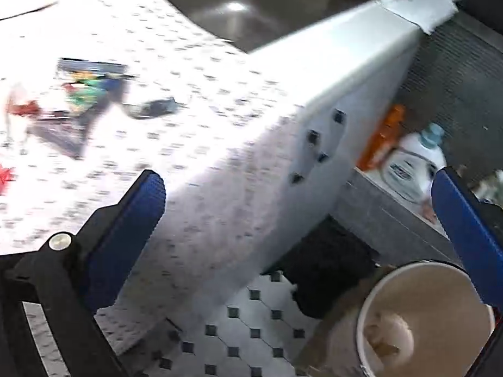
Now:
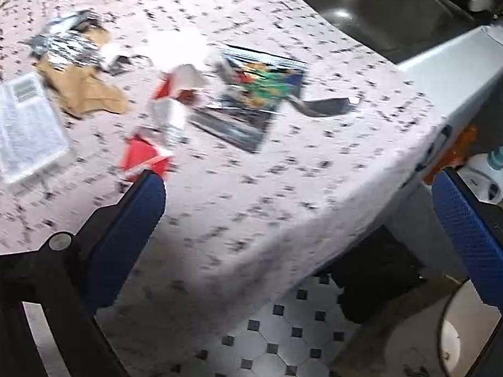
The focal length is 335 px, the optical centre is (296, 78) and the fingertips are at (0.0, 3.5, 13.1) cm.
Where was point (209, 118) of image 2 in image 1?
[42, 129]
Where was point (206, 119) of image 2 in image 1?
[40, 131]
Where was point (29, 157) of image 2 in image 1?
out of view
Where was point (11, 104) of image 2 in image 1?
out of view
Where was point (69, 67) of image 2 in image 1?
out of view
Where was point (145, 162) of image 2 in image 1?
out of view
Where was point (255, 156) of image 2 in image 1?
[79, 163]
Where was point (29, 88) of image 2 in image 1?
out of view
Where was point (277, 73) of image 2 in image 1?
[102, 79]
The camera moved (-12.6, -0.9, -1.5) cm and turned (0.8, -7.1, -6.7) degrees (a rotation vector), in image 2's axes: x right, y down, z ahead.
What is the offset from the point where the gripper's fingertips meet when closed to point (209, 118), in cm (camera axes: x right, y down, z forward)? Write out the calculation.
In image 1: (42, 129)
Lens distortion: too large to triangulate
Depth by eye ≈ 27.6 cm
Right of the camera ≈ -7.4 cm
Down from the camera ≈ 3.4 cm
From the fingertips = (right, down, depth) - fingertips = (-7.4, 3.4, 27.6) - (0.0, 3.5, 13.1) = (-7.4, -0.1, 14.5) cm
Would the fingertips close on that exact spot? no
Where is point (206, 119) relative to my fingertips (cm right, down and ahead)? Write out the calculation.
In image 1: (40, 131)
Lens distortion: too large to triangulate
Depth by eye ≈ 27.4 cm
Right of the camera ≈ -7.6 cm
Down from the camera ≈ 3.5 cm
From the fingertips = (right, down, depth) - fingertips = (-7.6, 3.5, 27.4) - (0.0, 3.5, 13.1) = (-7.6, 0.0, 14.3) cm
Would the fingertips close on that exact spot? no
